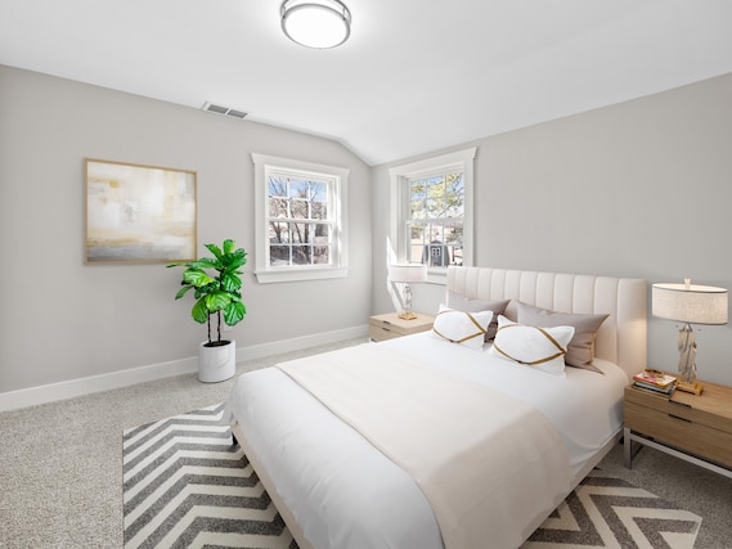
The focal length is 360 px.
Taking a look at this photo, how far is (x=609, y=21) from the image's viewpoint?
2086 millimetres

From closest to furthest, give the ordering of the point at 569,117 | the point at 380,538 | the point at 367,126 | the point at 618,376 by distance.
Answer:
the point at 380,538
the point at 618,376
the point at 569,117
the point at 367,126

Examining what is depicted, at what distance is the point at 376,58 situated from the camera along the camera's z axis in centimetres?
259

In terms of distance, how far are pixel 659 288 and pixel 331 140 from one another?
3715mm

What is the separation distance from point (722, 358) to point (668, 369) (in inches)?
11.6

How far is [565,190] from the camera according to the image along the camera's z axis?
292 cm

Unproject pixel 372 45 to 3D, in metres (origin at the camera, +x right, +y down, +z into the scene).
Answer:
(0.04, -1.56, 2.43)

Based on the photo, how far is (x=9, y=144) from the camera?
2.76m

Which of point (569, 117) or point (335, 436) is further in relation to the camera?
point (569, 117)

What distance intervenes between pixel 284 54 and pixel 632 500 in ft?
11.4

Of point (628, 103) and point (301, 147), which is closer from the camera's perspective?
point (628, 103)

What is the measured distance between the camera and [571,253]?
9.51 feet

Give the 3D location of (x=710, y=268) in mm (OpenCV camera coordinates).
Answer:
(2156, -40, 2206)

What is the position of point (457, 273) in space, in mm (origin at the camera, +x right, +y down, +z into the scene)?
(929, -13, 3611)

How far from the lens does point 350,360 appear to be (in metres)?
2.40

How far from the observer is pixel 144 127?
3.28 metres

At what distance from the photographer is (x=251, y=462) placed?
6.49 ft

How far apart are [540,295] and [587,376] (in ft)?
2.78

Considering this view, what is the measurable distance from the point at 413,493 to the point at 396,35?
8.34ft

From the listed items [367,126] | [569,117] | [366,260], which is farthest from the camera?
[366,260]

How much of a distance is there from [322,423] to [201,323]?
2238 mm

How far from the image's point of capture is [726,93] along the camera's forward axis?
213cm

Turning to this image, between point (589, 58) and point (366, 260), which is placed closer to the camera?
point (589, 58)
